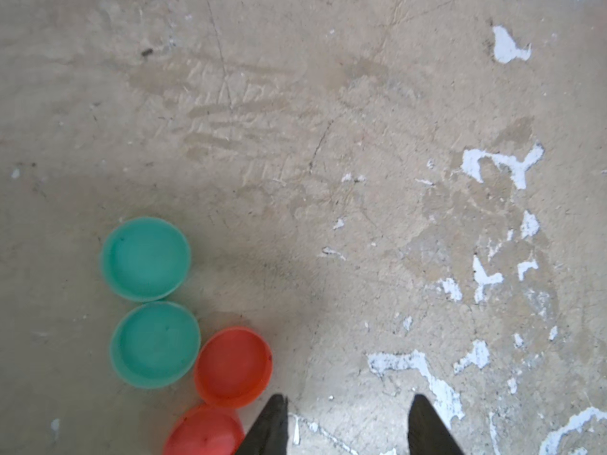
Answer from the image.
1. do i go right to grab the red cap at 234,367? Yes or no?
No
